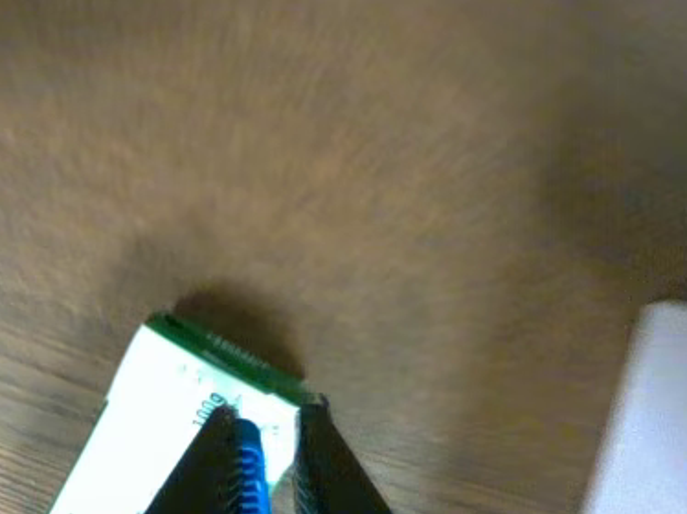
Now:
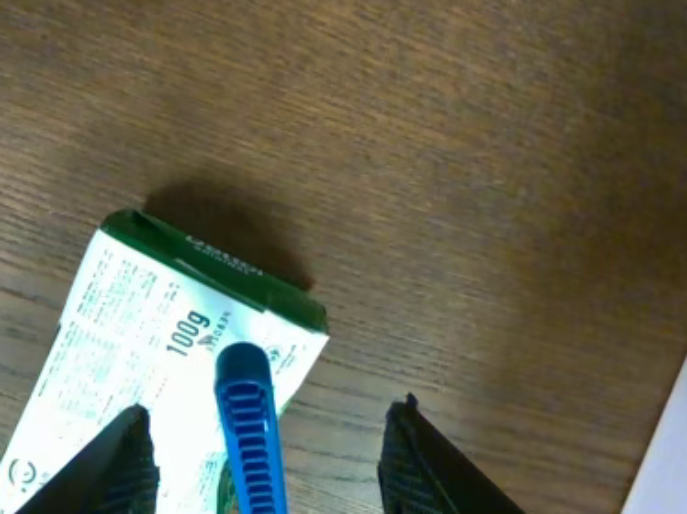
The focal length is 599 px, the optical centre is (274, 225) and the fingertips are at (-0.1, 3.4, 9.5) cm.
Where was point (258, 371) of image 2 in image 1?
[252, 440]
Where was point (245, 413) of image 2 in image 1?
[246, 474]
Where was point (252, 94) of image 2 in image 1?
[262, 225]
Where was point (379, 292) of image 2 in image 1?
[359, 385]
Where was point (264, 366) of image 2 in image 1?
[257, 436]
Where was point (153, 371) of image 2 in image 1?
[179, 441]
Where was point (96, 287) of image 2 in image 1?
[137, 371]
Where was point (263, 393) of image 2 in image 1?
[256, 458]
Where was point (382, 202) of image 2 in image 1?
[361, 313]
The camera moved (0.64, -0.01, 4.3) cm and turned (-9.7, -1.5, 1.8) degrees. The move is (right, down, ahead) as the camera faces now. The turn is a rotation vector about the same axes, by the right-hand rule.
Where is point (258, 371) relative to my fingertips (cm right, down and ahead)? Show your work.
Same point in image 1: (252, 440)
Lens distortion: small
With the camera's turn undone = (252, 440) rotated by (9.7, 1.5, -1.8) degrees = (273, 331)
Disparity in y = 331 - 371 = -40 px
Pixels from centre = 331 - 225 = 106 px
Depth = (focal length * move down - pixels from centre * move ahead) / disparity = (599 * (-0.01) - 106 * 4.3) / (-40) = (-5.99 - 455.8) / (-40) = -461.79 / (-40) = 11.5 cm
Right of the camera = (x - centre x) * depth / focal length = (258 - 274) * 11.5 / 599 = -0.3 cm
Down from the camera = (y - centre y) * depth / focal length = (371 - 225) * 11.5 / 599 = 2.8 cm
From the fingertips = (right, down, depth) - fingertips = (-0.3, 2.8, 11.5) - (-0.1, 3.4, 9.5) = (-0.2, -0.6, 2.0) cm
Between the fingers? no
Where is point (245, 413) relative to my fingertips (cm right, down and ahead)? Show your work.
Same point in image 1: (246, 474)
Lens distortion: small
With the camera's turn undone = (246, 474) rotated by (9.7, 1.5, -1.8) degrees = (269, 362)
Disparity in y = 362 - 413 = -51 px
Pixels from centre = 362 - 225 = 137 px
Depth = (focal length * move down - pixels from centre * move ahead) / disparity = (599 * (-0.01) - 137 * 4.3) / (-51) = (-5.99 - 589.1) / (-51) = -595.09 / (-51) = 11.7 cm
Right of the camera = (x - centre x) * depth / focal length = (245 - 274) * 11.7 / 599 = -0.6 cm
Down from the camera = (y - centre y) * depth / focal length = (413 - 225) * 11.7 / 599 = 3.7 cm
From the fingertips = (right, down, depth) - fingertips = (-0.6, 3.7, 11.7) - (-0.1, 3.4, 9.5) = (-0.5, 0.3, 2.2) cm
Between the fingers? no
